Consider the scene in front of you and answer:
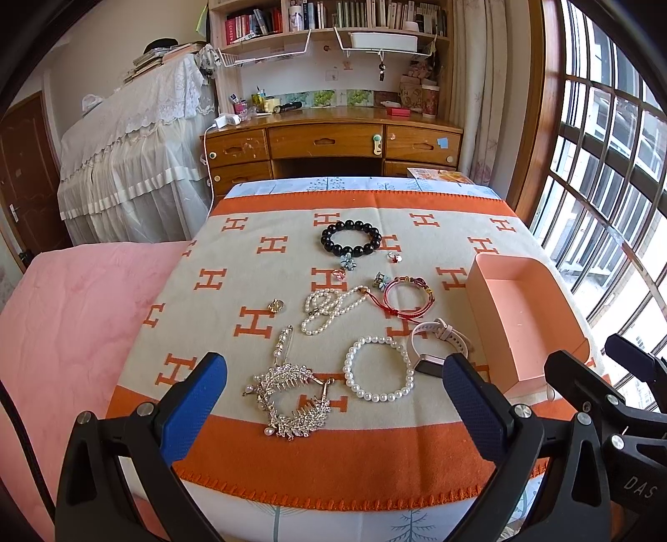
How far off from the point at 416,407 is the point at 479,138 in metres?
1.10

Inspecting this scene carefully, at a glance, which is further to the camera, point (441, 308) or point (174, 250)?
point (174, 250)

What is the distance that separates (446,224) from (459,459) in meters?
0.37

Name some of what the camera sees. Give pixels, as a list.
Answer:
- pearl bracelet [378,369]

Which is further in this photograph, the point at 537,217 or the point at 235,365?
the point at 537,217

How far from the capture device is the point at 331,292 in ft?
1.04

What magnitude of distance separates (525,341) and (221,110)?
1.54m

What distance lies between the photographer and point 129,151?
90.9 centimetres

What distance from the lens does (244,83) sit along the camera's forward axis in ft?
3.78

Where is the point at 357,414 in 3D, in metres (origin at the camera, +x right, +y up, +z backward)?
(0.024, -0.120, -0.211)

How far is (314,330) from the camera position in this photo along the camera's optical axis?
0.28 meters

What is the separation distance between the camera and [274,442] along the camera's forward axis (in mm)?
194

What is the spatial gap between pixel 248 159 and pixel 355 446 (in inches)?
45.99

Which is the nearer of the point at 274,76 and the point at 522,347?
the point at 522,347

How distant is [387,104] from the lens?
116.2 centimetres

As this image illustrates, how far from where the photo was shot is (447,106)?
0.94m

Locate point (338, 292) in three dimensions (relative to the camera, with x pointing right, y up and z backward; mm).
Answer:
(8, -13, -317)

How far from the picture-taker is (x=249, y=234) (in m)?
0.42
